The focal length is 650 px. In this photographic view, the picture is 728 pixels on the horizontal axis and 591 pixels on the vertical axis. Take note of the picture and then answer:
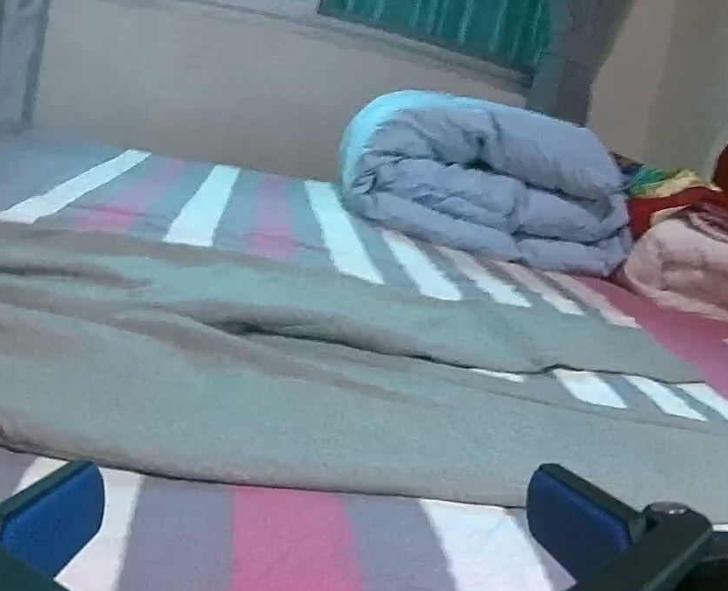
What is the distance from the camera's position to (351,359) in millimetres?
502

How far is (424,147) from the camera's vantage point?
1075 millimetres

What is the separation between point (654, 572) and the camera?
0.076m

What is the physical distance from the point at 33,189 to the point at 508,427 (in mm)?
686

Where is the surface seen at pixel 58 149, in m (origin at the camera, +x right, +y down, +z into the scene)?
(-0.579, -0.285, 1.124)

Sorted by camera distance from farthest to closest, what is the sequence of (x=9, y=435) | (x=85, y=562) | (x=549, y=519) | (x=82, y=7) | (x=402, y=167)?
(x=82, y=7)
(x=402, y=167)
(x=9, y=435)
(x=85, y=562)
(x=549, y=519)

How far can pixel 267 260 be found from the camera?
27.12 inches

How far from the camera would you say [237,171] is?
134.9 centimetres

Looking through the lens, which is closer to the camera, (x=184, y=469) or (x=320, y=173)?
(x=184, y=469)

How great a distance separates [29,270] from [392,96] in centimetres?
86.7

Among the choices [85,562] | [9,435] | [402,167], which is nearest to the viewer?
[85,562]

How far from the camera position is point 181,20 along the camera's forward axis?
1.734 metres

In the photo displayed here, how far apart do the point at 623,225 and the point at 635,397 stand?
2.119 feet

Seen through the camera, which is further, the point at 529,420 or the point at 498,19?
the point at 498,19

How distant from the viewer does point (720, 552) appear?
8.3cm

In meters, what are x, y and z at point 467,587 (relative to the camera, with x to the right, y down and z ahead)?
(0.048, 0.131, 0.271)

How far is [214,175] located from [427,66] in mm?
976

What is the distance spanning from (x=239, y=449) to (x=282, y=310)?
0.188 metres

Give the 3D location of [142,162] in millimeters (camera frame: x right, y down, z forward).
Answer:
(-437, -268, 1221)

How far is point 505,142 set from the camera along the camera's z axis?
1.071 m

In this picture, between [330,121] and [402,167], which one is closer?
[402,167]

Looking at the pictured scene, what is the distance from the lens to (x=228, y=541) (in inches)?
10.31

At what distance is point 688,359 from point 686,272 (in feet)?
1.283
